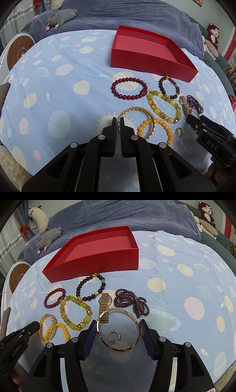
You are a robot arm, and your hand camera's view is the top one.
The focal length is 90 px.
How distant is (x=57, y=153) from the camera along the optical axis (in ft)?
0.301

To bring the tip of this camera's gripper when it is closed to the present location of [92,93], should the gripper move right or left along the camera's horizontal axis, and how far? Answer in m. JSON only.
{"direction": "left", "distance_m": 0.046}

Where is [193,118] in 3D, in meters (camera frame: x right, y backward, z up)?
(0.140, -0.123, -0.042)

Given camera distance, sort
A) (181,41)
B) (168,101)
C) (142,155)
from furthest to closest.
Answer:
1. (181,41)
2. (168,101)
3. (142,155)

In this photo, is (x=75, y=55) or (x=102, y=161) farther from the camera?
(x=75, y=55)

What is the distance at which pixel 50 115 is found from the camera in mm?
123

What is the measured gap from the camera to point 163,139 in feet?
0.404

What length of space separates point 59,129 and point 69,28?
97.3 centimetres

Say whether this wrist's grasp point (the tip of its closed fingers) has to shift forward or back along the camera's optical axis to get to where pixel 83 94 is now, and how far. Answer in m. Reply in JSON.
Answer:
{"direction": "forward", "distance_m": 0.023}

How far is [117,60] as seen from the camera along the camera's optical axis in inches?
7.20

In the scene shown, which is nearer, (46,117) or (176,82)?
(46,117)

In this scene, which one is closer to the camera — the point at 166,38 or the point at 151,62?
the point at 151,62

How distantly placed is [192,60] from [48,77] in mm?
600

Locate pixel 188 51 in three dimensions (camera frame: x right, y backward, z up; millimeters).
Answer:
(835, -736, 532)

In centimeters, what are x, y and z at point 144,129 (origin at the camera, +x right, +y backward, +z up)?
(4.2, -13.2, -5.2)

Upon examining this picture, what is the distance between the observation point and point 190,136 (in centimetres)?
12.5

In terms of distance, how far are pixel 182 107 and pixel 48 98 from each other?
0.281m

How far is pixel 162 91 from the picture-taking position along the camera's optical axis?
0.175 m

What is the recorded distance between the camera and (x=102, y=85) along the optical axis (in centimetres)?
16.9

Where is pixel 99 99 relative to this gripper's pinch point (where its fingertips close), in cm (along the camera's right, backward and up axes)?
(-3.2, -2.2, 2.9)

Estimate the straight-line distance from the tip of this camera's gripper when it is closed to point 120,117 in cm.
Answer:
0.7

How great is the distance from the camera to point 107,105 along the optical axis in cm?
14.8

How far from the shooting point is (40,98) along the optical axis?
0.136 metres

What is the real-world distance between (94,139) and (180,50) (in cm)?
37.1

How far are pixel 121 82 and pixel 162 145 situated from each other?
0.142m

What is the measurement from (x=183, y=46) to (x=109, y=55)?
101.1cm

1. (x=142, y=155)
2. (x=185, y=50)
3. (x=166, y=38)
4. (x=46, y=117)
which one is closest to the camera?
(x=142, y=155)
